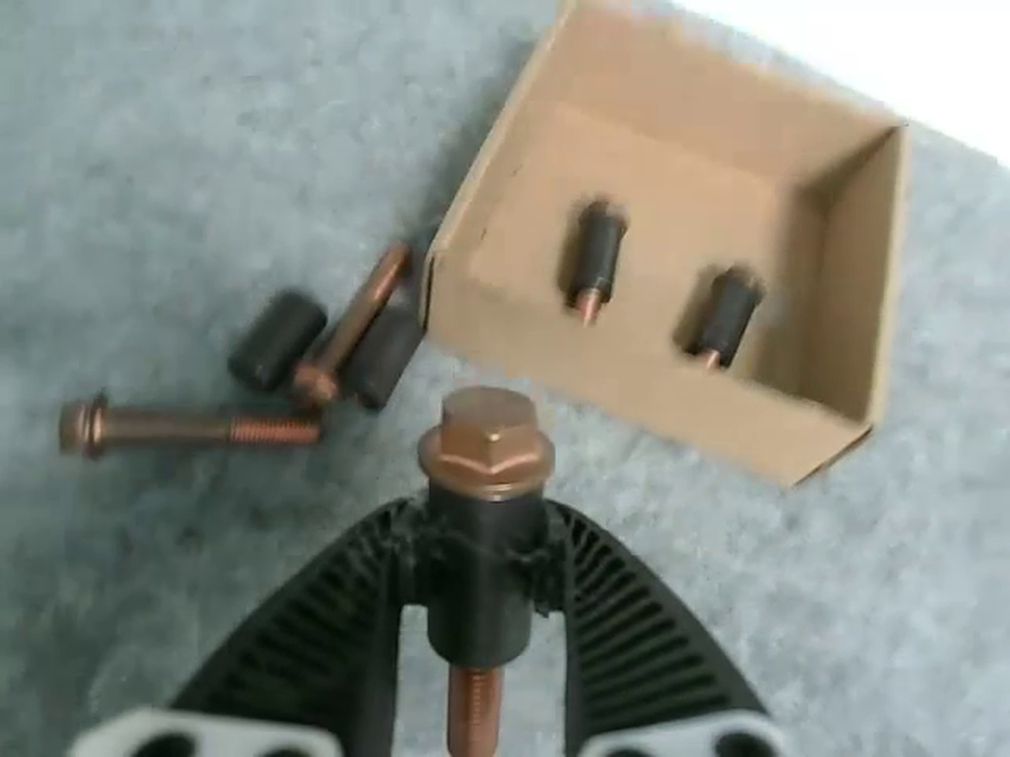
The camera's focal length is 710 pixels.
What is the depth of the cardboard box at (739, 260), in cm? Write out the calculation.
Physical span ≈ 15.1 cm
Edge pixels: (479, 151), (891, 325)
Span in the image = √((891 − 479)² + (325 − 151)²) = 447 px
Distance from the camera = focal length × physical span / span in the image = 710 × 15.1 / 447 = 24.0 cm
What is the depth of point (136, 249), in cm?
25.8
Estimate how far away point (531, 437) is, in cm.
10.5
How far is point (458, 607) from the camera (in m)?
0.11
